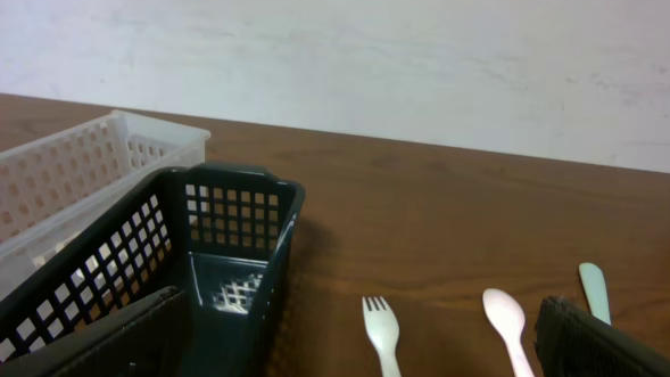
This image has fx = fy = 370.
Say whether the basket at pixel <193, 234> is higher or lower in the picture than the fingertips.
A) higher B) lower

A) higher

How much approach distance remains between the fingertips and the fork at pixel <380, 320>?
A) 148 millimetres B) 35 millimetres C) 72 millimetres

A) 148 millimetres

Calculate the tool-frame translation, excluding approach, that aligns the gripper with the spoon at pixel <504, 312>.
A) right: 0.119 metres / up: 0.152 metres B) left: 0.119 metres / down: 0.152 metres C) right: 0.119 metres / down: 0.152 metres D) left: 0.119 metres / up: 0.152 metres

C) right: 0.119 metres / down: 0.152 metres

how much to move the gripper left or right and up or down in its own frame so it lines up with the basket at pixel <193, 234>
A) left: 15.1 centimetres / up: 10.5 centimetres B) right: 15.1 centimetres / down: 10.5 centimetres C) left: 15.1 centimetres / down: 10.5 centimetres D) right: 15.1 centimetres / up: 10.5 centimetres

C) left: 15.1 centimetres / down: 10.5 centimetres

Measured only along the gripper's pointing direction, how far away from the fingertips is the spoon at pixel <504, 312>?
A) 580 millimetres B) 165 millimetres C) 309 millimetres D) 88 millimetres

B) 165 millimetres

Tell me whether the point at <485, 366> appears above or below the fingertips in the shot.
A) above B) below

B) below

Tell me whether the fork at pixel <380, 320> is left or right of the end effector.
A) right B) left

A) right

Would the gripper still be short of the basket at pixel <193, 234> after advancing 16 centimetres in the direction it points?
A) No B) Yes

B) Yes

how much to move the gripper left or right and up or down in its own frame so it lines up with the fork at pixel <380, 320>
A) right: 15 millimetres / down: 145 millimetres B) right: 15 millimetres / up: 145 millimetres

A) right: 15 millimetres / down: 145 millimetres

